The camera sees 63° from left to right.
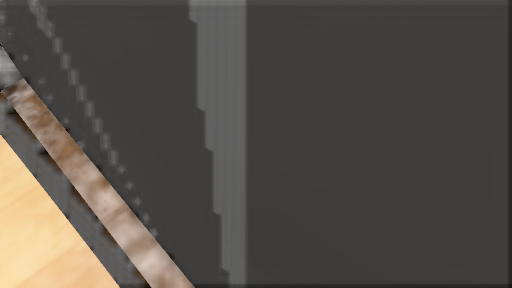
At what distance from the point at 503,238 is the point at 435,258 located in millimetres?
22

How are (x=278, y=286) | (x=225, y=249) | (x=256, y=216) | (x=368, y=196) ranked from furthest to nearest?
(x=225, y=249) → (x=278, y=286) → (x=256, y=216) → (x=368, y=196)

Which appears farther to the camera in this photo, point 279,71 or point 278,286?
point 278,286

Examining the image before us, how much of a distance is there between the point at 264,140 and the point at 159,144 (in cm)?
12.8

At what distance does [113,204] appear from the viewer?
0.73 m

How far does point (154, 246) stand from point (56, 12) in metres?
0.52

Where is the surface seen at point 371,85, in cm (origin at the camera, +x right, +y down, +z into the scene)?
(2.1, -1.0, 7.4)

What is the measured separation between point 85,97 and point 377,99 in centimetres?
32.5

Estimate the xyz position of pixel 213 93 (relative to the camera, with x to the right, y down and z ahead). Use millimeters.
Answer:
(-13, -16, 133)

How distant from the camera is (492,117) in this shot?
59 mm

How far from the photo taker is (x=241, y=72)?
110 millimetres

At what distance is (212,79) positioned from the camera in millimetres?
127

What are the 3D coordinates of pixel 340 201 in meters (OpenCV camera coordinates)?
(0.022, 0.015, 0.110)

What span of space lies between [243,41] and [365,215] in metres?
0.05

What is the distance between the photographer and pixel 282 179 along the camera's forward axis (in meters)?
0.13

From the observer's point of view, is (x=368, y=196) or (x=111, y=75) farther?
(x=111, y=75)

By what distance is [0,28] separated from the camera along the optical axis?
0.59m

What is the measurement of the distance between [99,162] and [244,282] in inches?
17.06

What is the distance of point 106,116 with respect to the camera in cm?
32.7

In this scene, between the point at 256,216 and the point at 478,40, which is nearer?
the point at 478,40

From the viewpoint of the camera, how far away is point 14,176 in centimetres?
75.8

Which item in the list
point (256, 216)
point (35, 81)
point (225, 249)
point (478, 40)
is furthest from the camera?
point (35, 81)

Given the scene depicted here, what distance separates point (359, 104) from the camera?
0.263 feet
